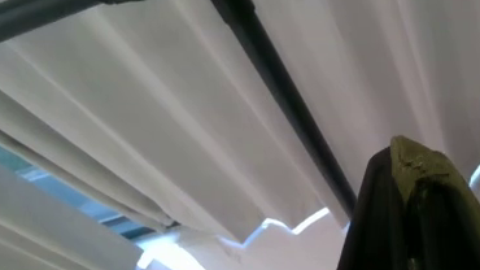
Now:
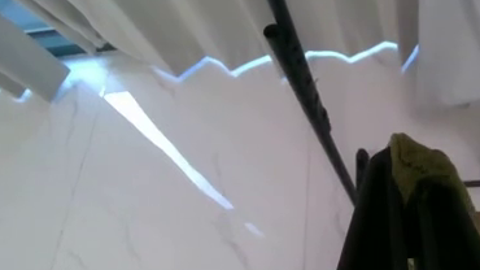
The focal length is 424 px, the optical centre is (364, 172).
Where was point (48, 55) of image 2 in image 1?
[122, 239]
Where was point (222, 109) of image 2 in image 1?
[289, 269]
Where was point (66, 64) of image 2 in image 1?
[139, 244]
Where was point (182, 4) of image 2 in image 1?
[242, 178]
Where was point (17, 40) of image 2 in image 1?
[97, 234]
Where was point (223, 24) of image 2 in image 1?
[281, 187]
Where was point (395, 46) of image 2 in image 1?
hidden
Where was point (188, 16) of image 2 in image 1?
[248, 186]
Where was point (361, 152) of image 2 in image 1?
out of view
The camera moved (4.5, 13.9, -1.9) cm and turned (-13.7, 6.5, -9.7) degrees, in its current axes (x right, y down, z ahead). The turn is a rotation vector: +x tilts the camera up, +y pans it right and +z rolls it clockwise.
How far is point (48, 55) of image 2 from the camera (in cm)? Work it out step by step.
In image 1: (122, 239)
Lens distortion: too large to triangulate
Estimated depth: about 148.0 cm
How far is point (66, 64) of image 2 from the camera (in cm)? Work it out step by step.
In image 1: (139, 244)
Lens distortion: too large to triangulate
Estimated depth: about 158.9 cm
